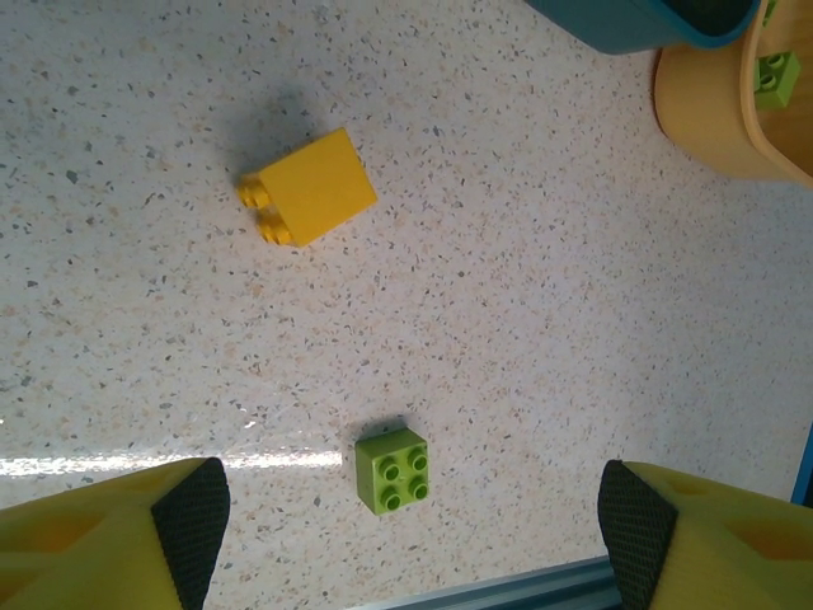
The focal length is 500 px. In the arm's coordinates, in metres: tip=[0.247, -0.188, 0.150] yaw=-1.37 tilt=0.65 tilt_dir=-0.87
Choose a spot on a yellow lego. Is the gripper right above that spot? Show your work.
Yellow lego: at (306, 193)
Spot straight below the gripper: (232, 335)
Error right in the image ≈ 0.023 m
Error up in the image ≈ 0.059 m
Image right, in the arm's axes = (cos(yaw), sin(yaw)) = (cos(-1.37), sin(-1.37)) = (0.199, -0.980)
Image up, in the arm's axes = (-sin(yaw), cos(yaw)) = (0.980, 0.199)
Move = error right × image right + error up × image up = 0.023 × (0.199, -0.980) + 0.059 × (0.980, 0.199) = (0.062, -0.011) m
Target = tip + move = (0.247, -0.188) + (0.062, -0.011) = (0.309, -0.199) m
Length of the move = √(0.062² + (-0.011)²) = 0.063 m
Lined up (within 0.02 m)? 0.063 ≥ 0.02, so no
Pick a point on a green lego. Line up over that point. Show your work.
Green lego: at (390, 460)
Spot straight below the gripper: (232, 335)
Error right in the image ≈ 0.065 m
Error up in the image ≈ -0.066 m
Image right, in the arm's axes = (cos(yaw), sin(yaw)) = (cos(-1.37), sin(-1.37)) = (0.199, -0.980)
Image up, in the arm's axes = (-sin(yaw), cos(yaw)) = (0.980, 0.199)
Move = error right × image right + error up × image up = 0.065 × (0.199, -0.980) + (-0.066) × (0.980, 0.199) = (-0.052, -0.077) m
Target = tip + move = (0.247, -0.188) + (-0.052, -0.077) = (0.195, -0.265) m
Length of the move = √((-0.052)² + (-0.077)²) = 0.093 m
Lined up already (within 0.02 m)? 0.093 ≥ 0.02, so no
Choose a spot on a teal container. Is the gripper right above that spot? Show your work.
Teal container: at (616, 26)
Spot straight below the gripper: (232, 335)
Error right in the image ≈ 0.182 m
Error up in the image ≈ 0.144 m
Image right, in the arm's axes = (cos(yaw), sin(yaw)) = (cos(-1.37), sin(-1.37)) = (0.199, -0.980)
Image up, in the arm's axes = (-sin(yaw), cos(yaw)) = (0.980, 0.199)
Move = error right × image right + error up × image up = 0.182 × (0.199, -0.980) + 0.144 × (0.980, 0.199) = (0.177, -0.150) m
Target = tip + move = (0.247, -0.188) + (0.177, -0.150) = (0.424, -0.338) m
Length of the move = √(0.177² + (-0.150)²) = 0.232 m
Lined up (within 0.02 m)? 0.232 ≥ 0.02, so no
